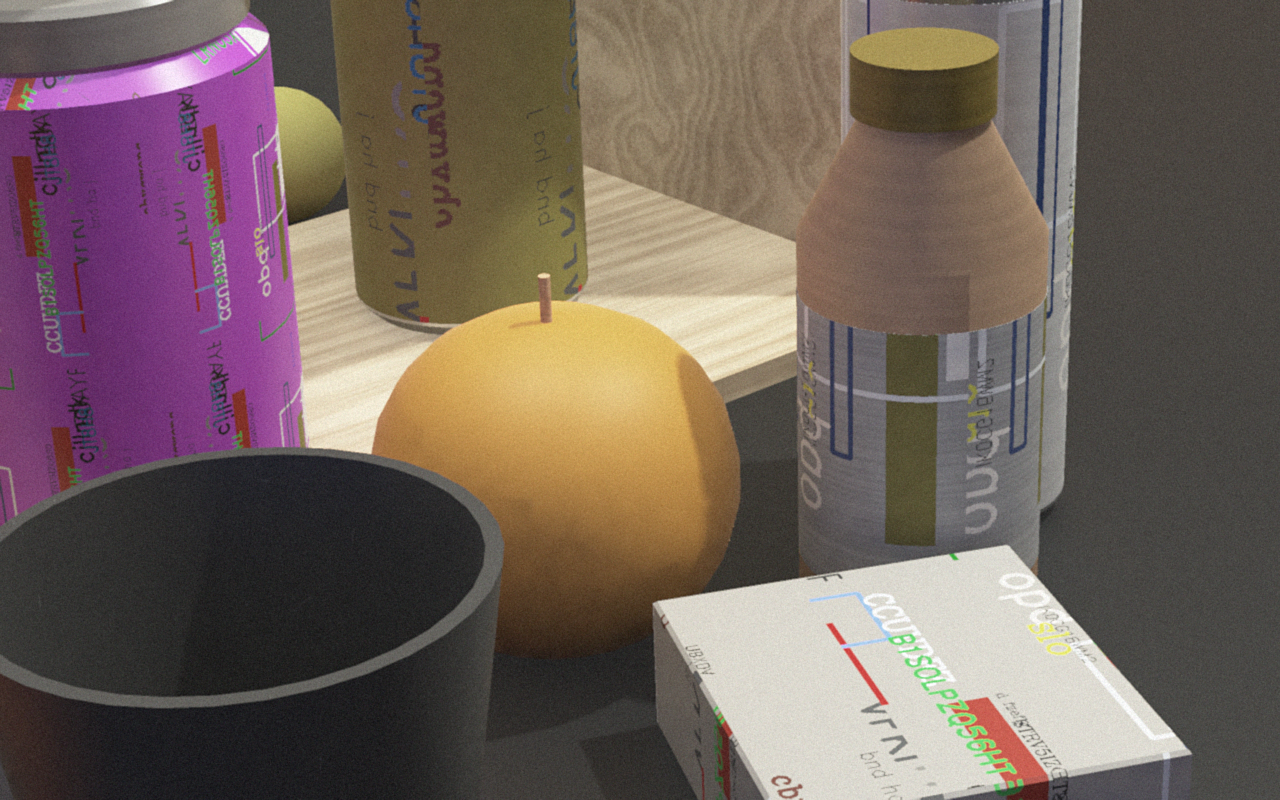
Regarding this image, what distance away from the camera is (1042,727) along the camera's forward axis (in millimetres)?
456

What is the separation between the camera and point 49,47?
20.74 inches

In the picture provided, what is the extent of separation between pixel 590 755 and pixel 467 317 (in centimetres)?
20.4

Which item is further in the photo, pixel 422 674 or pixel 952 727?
pixel 952 727

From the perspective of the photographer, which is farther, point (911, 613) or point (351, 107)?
point (351, 107)

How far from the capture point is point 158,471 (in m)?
0.430

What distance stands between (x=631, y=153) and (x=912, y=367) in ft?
0.996

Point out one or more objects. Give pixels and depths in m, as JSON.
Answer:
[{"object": "bottle", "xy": [920, 319], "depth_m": 0.503}]

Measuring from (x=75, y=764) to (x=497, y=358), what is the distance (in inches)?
6.57

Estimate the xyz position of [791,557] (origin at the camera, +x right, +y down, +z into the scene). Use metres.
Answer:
(0.035, 0.036, 0.582)

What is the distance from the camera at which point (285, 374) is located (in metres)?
0.590

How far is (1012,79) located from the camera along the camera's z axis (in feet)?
1.769

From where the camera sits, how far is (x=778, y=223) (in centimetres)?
75.1

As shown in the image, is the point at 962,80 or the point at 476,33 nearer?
the point at 962,80

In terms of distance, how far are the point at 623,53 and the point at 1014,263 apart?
30.3 cm

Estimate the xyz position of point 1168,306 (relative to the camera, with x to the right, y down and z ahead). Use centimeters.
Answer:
(15.0, -2.6, 71.2)

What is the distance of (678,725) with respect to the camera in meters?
0.498

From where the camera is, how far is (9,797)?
501 millimetres
